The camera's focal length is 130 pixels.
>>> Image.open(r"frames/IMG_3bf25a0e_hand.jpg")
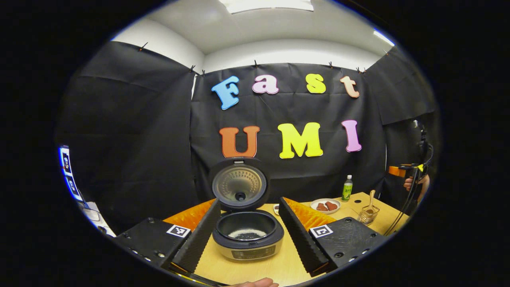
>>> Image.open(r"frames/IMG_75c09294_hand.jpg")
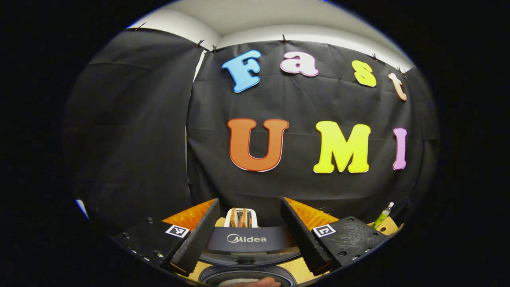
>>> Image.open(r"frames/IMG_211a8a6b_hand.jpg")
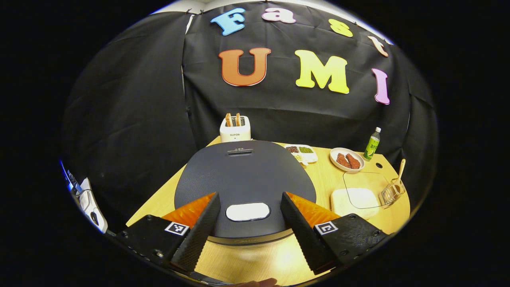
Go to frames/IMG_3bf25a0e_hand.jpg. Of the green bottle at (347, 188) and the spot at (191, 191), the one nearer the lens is the green bottle at (347, 188).
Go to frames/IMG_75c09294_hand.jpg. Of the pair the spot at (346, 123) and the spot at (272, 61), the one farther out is the spot at (272, 61).
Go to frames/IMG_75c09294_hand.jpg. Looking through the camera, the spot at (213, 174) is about 70.9 cm away.
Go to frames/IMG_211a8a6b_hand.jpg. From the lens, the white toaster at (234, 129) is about 49.7 cm away.
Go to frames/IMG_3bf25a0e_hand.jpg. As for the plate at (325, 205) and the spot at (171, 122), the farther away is the spot at (171, 122).
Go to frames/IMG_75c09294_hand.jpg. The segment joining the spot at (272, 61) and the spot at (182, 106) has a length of 67.3 cm.
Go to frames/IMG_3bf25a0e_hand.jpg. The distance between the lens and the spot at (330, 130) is 92.8 cm.
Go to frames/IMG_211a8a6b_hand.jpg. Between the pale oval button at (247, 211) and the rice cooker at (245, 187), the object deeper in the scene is the rice cooker.
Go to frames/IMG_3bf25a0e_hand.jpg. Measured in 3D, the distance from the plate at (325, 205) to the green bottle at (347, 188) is 19.8 cm.
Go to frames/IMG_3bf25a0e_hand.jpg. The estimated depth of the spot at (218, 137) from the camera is 104.5 cm.
